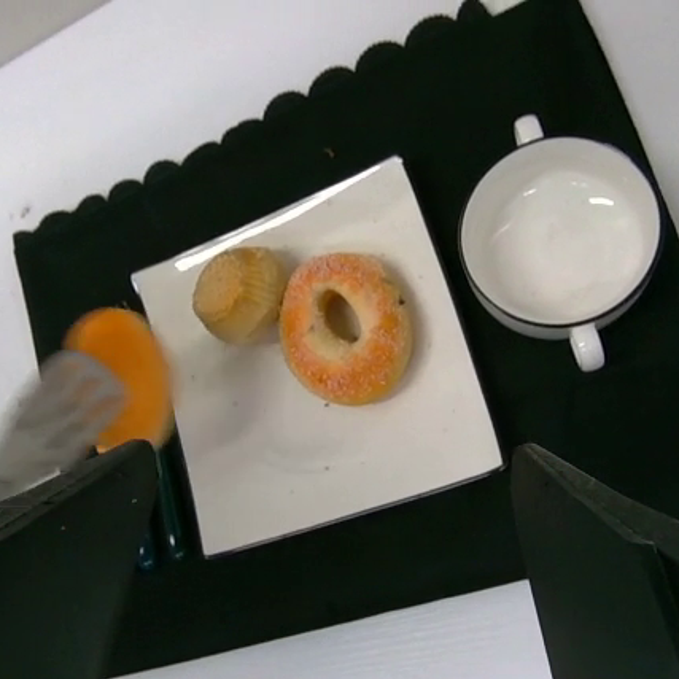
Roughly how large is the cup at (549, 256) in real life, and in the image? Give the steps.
True size ≈ 11.3 cm
Opposite edges: (511, 328), (609, 145)
Size in pixels = sqrt((609 - 511)^2 + (328 - 145)^2) = 208 px
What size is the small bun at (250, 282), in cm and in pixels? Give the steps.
True size ≈ 6.4 cm
Opposite edges: (206, 327), (276, 257)
Size in pixels = sqrt((276 - 206)^2 + (327 - 257)^2) = 99 px
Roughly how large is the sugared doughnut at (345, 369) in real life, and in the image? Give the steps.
True size ≈ 9.4 cm
Opposite edges: (345, 253), (345, 404)
Size in pixels = 404 - 253 = 151 px
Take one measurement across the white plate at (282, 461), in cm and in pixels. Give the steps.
True size ≈ 21.2 cm
Opposite edges: (263, 220), (356, 515)
Size in pixels = sqrt((356 - 263)^2 + (515 - 220)^2) = 309 px
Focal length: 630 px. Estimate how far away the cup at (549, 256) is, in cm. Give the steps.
Depth = focal length * true size / size in pixels = 630 * 11.3 / 208 = 34.2 cm
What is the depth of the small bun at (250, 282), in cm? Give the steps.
Depth = focal length * true size / size in pixels = 630 * 6.4 / 99 = 40.7 cm
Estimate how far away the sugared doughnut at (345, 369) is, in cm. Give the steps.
Depth = focal length * true size / size in pixels = 630 * 9.4 / 151 = 39.2 cm
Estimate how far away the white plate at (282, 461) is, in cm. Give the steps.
Depth = focal length * true size / size in pixels = 630 * 21.2 / 309 = 43.2 cm
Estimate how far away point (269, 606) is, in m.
0.416
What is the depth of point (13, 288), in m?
0.528
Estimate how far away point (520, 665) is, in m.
0.373
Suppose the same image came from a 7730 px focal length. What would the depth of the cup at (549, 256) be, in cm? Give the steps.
Depth = focal length * true size / size in pixels = 7730 * 11.3 / 208 = 419.9 cm
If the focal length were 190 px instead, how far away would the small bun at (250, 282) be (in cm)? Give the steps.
Depth = focal length * true size / size in pixels = 190 * 6.4 / 99 = 12.3 cm
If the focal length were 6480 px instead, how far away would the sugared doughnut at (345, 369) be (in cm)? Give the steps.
Depth = focal length * true size / size in pixels = 6480 * 9.4 / 151 = 403.4 cm
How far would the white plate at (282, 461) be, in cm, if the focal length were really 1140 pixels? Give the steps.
Depth = focal length * true size / size in pixels = 1140 * 21.2 / 309 = 78.2 cm
